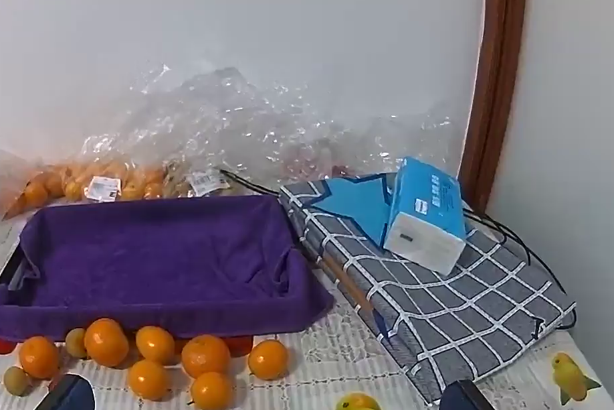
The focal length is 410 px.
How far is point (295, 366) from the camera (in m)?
0.365
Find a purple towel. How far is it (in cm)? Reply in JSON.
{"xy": [211, 264], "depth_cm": 47.2}
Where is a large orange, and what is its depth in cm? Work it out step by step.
Location: (204, 355)
Edges: (181, 359), (228, 350)
Span in the image = sqrt((228 - 181)^2 + (359 - 350)^2) = 48 px
Physical span ≈ 4.1 cm
Depth = focal length * physical span / span in the image = 410 * 4.1 / 48 = 35.0 cm
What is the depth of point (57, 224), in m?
0.507
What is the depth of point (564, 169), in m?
0.505
